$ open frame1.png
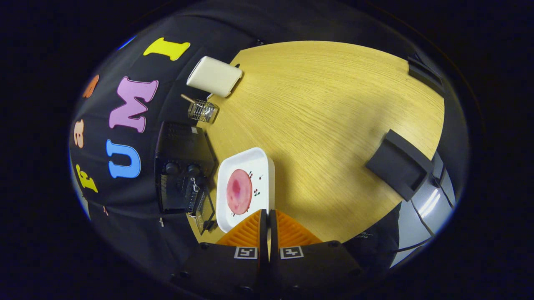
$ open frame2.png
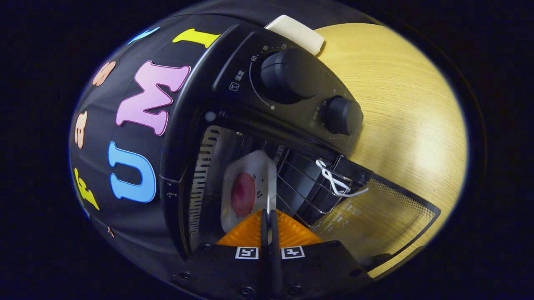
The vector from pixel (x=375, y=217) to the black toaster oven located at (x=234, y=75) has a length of 20.2 centimetres.
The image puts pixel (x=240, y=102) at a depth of 6.1 centimetres.
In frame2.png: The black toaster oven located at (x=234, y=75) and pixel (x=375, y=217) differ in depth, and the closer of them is the black toaster oven located at (x=234, y=75).
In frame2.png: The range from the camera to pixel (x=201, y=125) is 6.1 centimetres.
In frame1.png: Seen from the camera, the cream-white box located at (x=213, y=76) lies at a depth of 29.7 centimetres.
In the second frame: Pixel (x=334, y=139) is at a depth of 10.9 centimetres.
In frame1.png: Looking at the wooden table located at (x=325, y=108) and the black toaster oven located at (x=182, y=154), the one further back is the black toaster oven.
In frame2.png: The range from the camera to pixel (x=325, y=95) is 8.6 centimetres.
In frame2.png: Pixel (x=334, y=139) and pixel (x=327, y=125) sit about 1.9 centimetres from each other.
